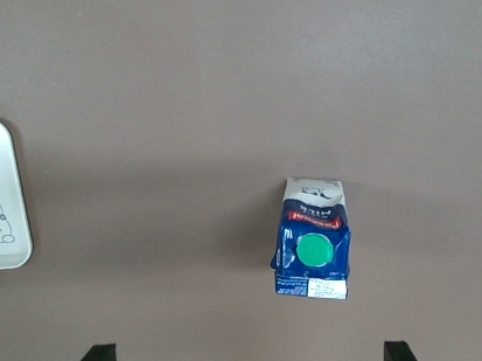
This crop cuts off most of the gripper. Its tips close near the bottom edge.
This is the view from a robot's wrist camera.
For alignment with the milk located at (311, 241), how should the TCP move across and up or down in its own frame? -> Right: 4.3 cm, down: 2.5 cm.
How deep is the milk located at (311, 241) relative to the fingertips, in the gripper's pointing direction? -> About 26.7 cm.
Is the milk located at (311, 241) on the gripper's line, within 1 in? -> No.
